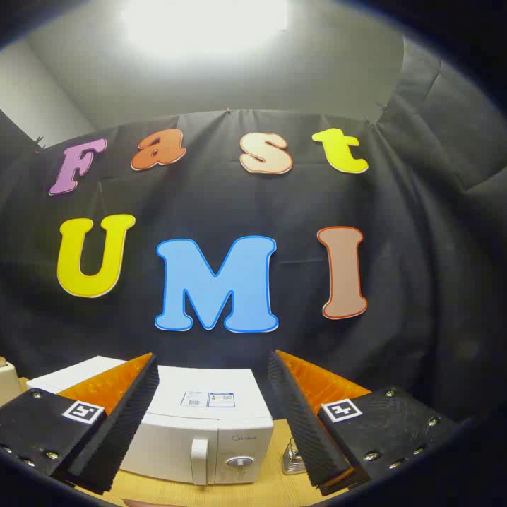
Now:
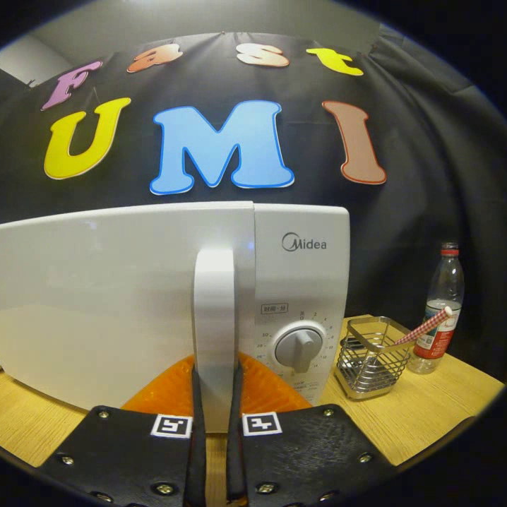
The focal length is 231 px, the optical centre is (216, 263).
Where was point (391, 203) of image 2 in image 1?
[367, 330]
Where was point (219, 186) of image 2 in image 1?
[213, 329]
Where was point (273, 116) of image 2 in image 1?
[267, 257]
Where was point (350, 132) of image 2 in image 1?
[339, 265]
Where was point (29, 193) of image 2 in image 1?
[44, 297]
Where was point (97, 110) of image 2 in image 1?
[103, 224]
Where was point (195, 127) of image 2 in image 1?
[195, 268]
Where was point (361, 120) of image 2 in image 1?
[355, 245]
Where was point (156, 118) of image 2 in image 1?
[159, 250]
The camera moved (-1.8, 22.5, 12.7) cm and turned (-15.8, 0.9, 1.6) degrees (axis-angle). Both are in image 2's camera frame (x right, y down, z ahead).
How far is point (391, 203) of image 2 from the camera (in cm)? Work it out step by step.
Match in image 1: (367, 330)
Lens distortion: too large to triangulate
Depth by eye ≈ 43.4 cm
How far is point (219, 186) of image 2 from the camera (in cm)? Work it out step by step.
Match in image 1: (213, 329)
Lens distortion: too large to triangulate
Depth by eye ≈ 48.3 cm
